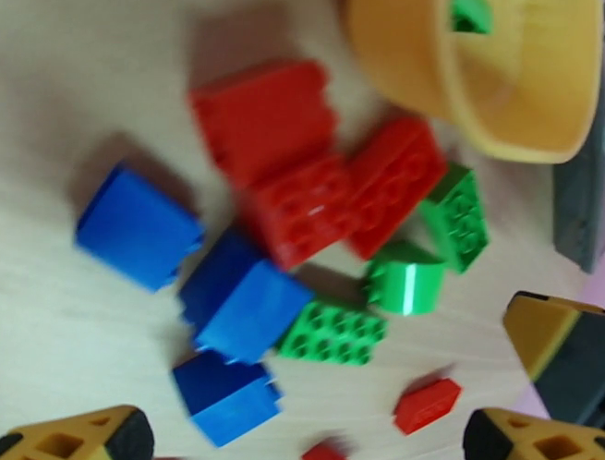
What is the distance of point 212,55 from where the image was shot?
12.9 centimetres

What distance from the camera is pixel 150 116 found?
4.98 inches

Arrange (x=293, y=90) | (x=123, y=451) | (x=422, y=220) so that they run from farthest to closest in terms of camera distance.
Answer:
1. (x=422, y=220)
2. (x=293, y=90)
3. (x=123, y=451)

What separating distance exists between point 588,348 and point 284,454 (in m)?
0.216

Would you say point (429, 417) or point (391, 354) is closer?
point (391, 354)

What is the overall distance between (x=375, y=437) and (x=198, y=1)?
342mm

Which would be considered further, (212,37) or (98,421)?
(212,37)

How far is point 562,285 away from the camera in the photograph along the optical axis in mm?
441

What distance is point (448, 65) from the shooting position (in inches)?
3.95

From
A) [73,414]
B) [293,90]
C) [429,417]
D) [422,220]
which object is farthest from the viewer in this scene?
[429,417]

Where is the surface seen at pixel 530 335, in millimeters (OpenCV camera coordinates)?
(99, 45, 142)

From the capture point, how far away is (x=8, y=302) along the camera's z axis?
11.8 cm

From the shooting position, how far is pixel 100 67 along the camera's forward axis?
0.361 feet

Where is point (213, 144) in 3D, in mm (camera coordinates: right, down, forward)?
(-32, -31, 136)

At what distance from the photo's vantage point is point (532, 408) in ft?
1.941

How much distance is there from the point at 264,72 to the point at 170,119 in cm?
4.0

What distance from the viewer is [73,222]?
12.4cm

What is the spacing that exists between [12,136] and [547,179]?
0.380 m

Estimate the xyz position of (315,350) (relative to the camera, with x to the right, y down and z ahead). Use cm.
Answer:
(0.6, 5.9, 18.5)

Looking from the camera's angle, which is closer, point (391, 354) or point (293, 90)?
point (293, 90)

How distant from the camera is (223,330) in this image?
0.138 metres

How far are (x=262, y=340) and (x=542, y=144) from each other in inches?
6.39

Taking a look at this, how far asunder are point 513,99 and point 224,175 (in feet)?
0.608
